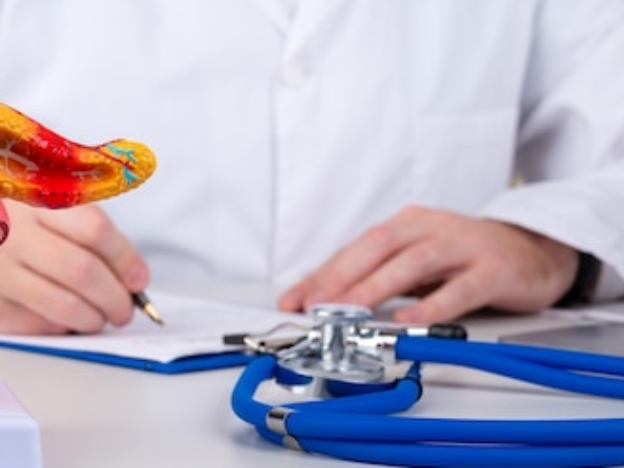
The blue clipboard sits 1.56 m from the camera.
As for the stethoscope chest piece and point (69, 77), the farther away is point (69, 77).
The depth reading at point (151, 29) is 2.14 m.
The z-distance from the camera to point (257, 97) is 2.14 m.
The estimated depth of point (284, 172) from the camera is 2.15 m.
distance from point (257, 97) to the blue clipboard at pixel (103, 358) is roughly 0.61 m
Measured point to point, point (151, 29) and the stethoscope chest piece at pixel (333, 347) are 0.72 m apart.
